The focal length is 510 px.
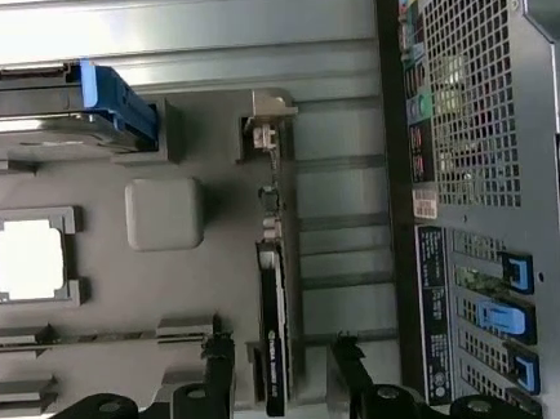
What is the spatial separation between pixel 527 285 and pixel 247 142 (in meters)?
0.173

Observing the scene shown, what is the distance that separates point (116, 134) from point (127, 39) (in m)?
0.141

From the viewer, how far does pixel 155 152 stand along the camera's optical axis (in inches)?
11.61

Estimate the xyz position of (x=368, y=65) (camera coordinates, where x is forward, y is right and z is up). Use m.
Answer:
(0.344, 0.059, 0.097)

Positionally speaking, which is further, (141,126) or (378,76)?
(378,76)

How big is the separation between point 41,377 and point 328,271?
0.671ft

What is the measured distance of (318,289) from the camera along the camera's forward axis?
349mm

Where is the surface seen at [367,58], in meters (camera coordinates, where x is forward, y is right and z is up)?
(0.344, 0.058, 0.102)

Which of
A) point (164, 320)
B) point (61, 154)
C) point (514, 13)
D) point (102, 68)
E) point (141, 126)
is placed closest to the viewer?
point (102, 68)

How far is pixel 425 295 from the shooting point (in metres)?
0.335

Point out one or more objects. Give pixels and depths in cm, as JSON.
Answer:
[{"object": "gpu", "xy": [274, 330], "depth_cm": 26.6}]

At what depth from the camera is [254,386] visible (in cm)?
30.3

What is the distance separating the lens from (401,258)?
0.336 metres

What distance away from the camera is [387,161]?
0.333 meters

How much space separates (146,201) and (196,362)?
17.7 centimetres

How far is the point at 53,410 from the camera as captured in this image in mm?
331

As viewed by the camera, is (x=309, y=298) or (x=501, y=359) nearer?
(x=501, y=359)

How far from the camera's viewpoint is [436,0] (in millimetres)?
276
